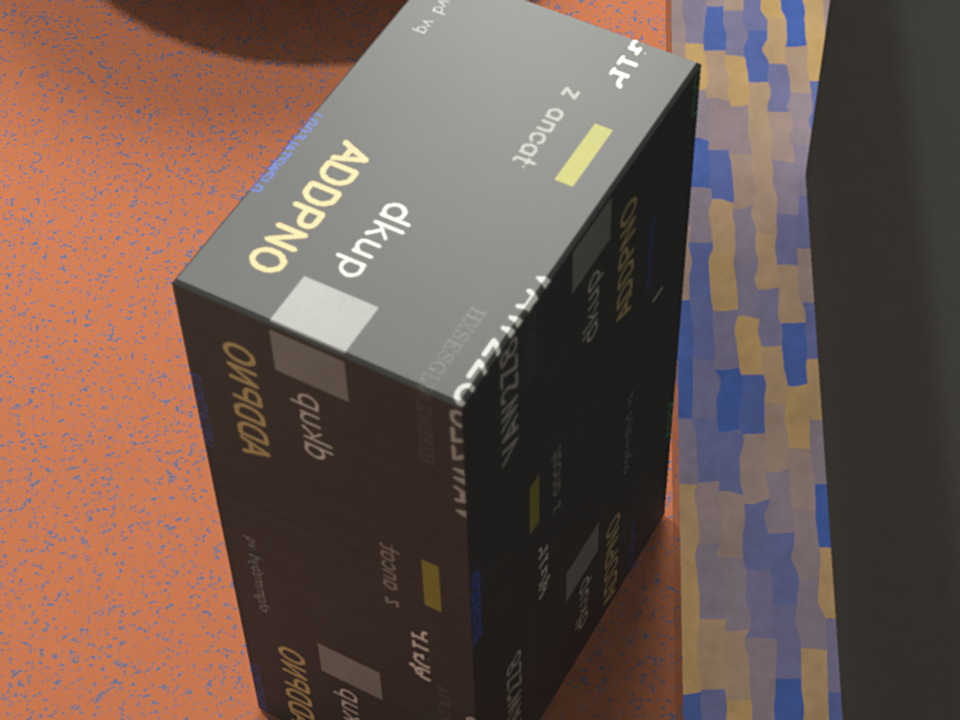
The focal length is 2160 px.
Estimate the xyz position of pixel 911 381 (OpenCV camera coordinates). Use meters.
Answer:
(0.229, 0.011, 1.148)

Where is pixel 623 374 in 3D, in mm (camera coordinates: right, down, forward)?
(31, 3, 466)

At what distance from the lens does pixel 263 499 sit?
441 mm

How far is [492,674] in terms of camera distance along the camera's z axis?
1.521 ft

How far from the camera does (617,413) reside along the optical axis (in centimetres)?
47.4

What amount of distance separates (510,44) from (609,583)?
0.505 ft

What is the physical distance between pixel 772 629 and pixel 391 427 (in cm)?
108.7

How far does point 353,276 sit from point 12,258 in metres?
0.24

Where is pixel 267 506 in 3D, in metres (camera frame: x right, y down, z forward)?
(-0.044, 0.030, 0.442)

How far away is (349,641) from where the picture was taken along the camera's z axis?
1.538 feet

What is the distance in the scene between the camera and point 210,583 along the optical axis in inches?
21.45

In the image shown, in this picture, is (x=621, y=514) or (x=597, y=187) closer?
(x=597, y=187)

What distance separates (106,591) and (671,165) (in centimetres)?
19.6

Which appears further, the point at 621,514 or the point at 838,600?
the point at 838,600

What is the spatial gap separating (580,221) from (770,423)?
45.99 inches

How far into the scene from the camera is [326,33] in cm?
66.9

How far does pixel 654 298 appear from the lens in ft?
1.53

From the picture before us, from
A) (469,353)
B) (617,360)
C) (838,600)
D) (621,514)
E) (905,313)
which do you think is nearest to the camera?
(469,353)

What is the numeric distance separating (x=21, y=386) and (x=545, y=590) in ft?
0.60

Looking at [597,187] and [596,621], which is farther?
[596,621]

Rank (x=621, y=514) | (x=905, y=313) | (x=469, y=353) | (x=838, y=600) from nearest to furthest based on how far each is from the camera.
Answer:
(x=469, y=353), (x=621, y=514), (x=905, y=313), (x=838, y=600)

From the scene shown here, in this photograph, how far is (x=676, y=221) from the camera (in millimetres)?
458

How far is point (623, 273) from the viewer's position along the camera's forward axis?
0.44m
